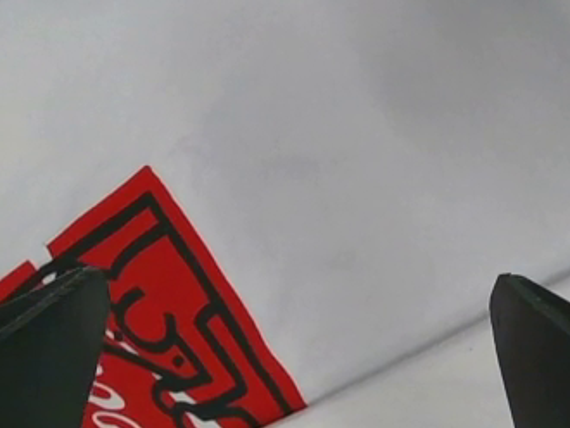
How far does pixel (239, 59) lie from the point of view of this shot? Use a full sentence.
In this image, the depth of pixel (239, 59) is roughly 29.6 centimetres.
How far is pixel (358, 209) from me, looking through this camera? Use a full sentence.
Looking through the camera, pixel (358, 209) is about 29.3 centimetres away.
Give the depth of pixel (225, 247) relative to the camera. Use a full sentence.
Along the camera's viewing axis, pixel (225, 247) is 33.4 centimetres out.
What's the depth to pixel (505, 40)? Use a full sentence.
From the viewpoint of this photo, pixel (505, 40) is 24.3 centimetres away.
Estimate depth: pixel (192, 171). Use a full sentence.
Pixel (192, 171) sits 32.7 centimetres from the camera.
Estimate the true distance between pixel (505, 40) and pixel (225, 247). Use a full sentence.
The direct distance between pixel (505, 40) and pixel (225, 247) works out to 16.3 centimetres.
